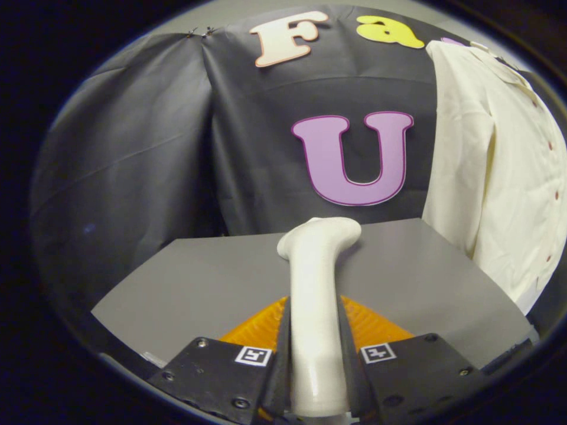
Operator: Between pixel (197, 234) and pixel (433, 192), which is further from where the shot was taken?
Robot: Pixel (197, 234)
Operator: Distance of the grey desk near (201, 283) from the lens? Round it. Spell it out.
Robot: Twenty-one centimetres
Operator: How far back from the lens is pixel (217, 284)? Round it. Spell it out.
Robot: Twenty-one centimetres
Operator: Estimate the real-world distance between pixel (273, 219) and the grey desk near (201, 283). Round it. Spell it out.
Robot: Forty centimetres
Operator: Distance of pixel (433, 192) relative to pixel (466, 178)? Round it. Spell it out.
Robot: Seven centimetres
